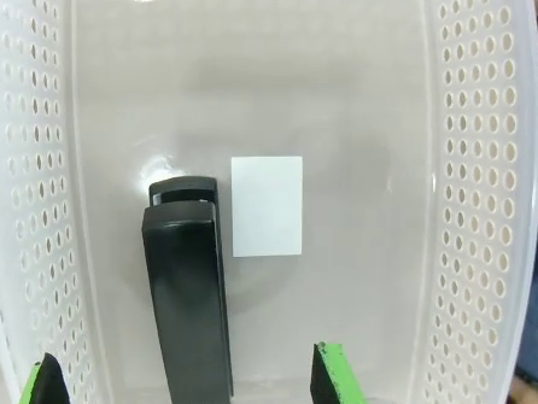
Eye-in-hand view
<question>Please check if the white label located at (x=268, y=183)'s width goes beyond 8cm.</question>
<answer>No.</answer>
